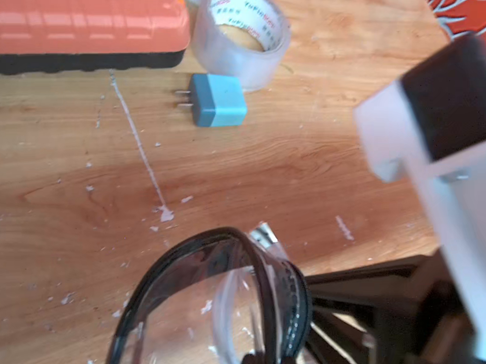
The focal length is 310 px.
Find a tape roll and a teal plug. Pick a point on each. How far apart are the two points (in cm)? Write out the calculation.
Tape roll: at (235, 5), depth ≈ 33.3 cm
Teal plug: at (214, 92), depth ≈ 28.0 cm
Gap in the image plane ≈ 10.4 cm
Depth gap = 33.3 - 28.0 = 5.3 cm
Distance = √(gap in the image plane² + depth gap²) = √(10.4² + 5.3²) = 11.7 cm
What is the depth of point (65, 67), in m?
0.250
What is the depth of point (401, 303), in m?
0.112
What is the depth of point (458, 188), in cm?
10.2
